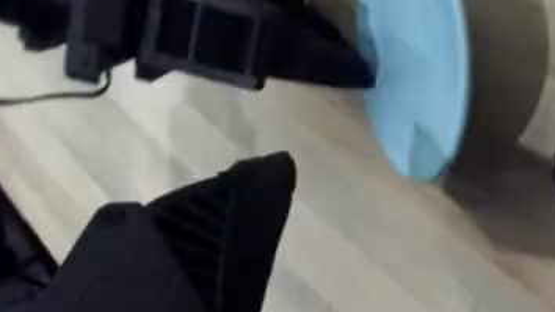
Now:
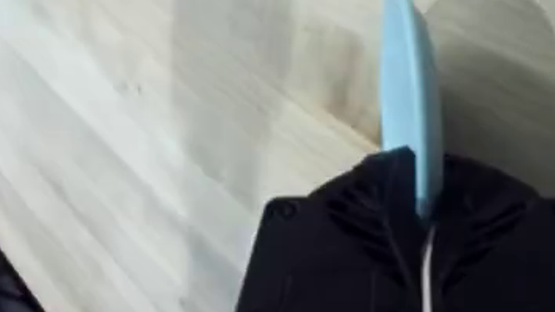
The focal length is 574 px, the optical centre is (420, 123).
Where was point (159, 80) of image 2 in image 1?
hidden
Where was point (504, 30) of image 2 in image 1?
out of view
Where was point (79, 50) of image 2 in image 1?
hidden
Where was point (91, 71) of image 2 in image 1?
hidden
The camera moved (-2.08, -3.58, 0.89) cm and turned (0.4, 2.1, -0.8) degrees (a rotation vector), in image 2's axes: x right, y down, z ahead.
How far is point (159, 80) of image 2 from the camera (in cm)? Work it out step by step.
Same point in image 1: hidden, so can't triangulate
Depth by eye ≈ 40.8 cm
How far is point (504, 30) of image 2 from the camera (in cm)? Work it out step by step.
Same point in image 1: out of view, so can't triangulate
Depth by eye ≈ 24.9 cm
